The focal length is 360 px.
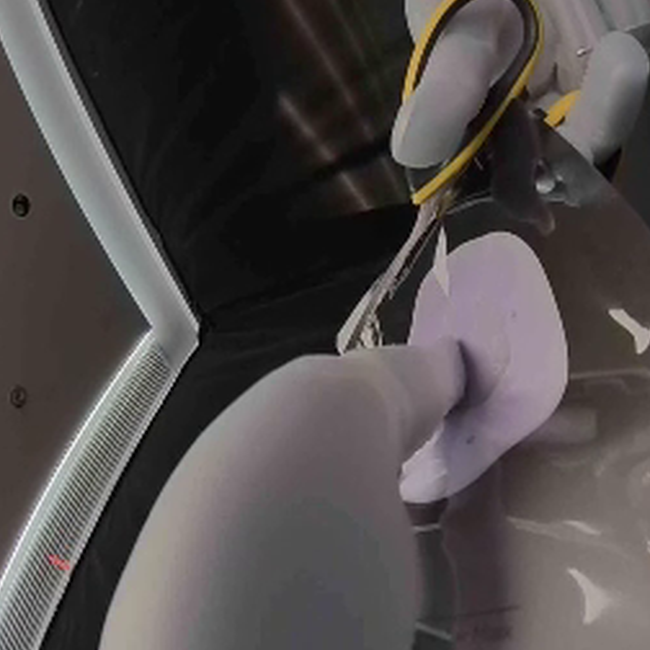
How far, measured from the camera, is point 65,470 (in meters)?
1.044

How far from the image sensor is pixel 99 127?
1.258 m

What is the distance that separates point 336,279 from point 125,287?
87.9cm

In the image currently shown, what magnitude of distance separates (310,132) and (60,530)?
4.555 feet

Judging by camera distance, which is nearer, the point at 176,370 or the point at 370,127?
the point at 370,127

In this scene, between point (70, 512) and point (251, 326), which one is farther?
point (251, 326)

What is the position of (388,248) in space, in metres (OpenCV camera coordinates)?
(0.213, -0.214, 1.201)

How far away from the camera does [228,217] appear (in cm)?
136.6

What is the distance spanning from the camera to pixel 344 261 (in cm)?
128.8

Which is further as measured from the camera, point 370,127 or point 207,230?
point 207,230

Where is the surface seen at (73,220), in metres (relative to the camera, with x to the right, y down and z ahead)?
(-0.961, -0.368, 1.176)

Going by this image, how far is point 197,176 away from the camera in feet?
4.302

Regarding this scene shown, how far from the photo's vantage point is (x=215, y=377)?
53.99 inches

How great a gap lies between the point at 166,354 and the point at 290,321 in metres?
0.610

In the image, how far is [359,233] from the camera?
1221 millimetres

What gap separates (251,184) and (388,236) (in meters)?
0.513

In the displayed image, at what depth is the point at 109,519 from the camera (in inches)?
42.32
